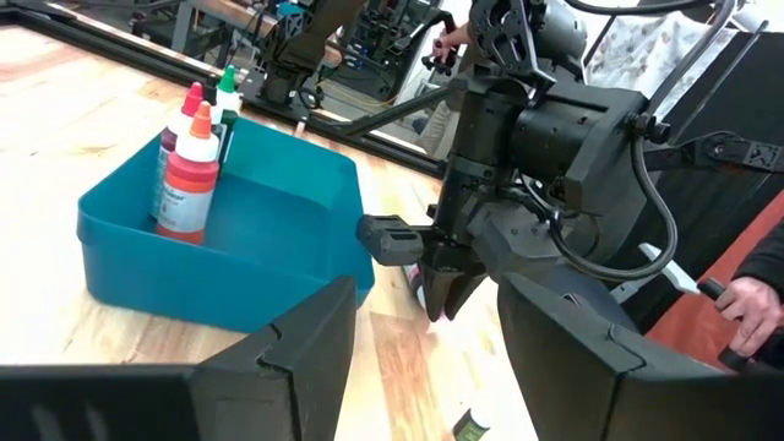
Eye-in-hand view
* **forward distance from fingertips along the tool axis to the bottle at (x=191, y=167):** 19 centimeters
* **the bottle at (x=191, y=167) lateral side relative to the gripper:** Left
